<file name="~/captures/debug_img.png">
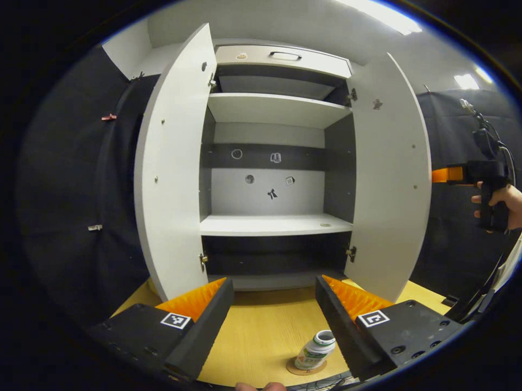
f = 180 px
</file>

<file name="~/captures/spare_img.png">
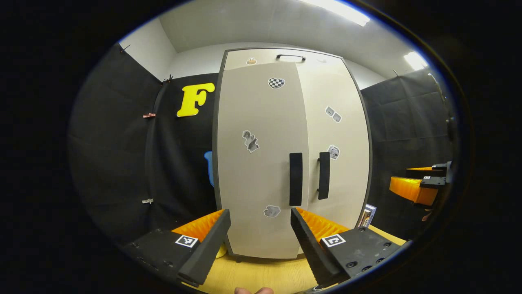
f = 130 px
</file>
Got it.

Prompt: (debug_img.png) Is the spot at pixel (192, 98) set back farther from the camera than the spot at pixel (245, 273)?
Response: no

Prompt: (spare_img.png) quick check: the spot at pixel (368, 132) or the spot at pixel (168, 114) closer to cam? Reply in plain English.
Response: Of the spot at pixel (368, 132) and the spot at pixel (168, 114), the lower depth value goes to the spot at pixel (368, 132).

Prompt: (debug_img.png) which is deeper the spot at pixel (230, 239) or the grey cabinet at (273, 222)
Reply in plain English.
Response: Between the grey cabinet at (273, 222) and the spot at pixel (230, 239), the one that lies farther from the camera is the spot at pixel (230, 239).

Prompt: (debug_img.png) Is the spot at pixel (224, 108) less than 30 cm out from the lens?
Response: no

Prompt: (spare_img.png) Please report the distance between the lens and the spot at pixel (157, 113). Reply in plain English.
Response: As far as I can tell, the spot at pixel (157, 113) is 75.9 cm from the camera.

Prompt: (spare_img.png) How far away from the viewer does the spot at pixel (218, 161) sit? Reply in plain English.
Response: As far as I can tell, the spot at pixel (218, 161) is 34.9 cm from the camera.

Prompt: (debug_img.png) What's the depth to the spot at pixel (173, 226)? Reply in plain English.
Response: The distance from the camera to the spot at pixel (173, 226) is 27.7 cm.

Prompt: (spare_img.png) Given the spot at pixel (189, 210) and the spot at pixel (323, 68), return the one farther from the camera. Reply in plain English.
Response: Depth comparison of the spot at pixel (189, 210) and the spot at pixel (323, 68): the farther is the spot at pixel (189, 210).

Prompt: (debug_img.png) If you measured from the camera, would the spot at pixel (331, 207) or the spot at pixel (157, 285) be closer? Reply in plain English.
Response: Comparing the spot at pixel (331, 207) with the spot at pixel (157, 285), the nearer to the camera is the spot at pixel (157, 285).

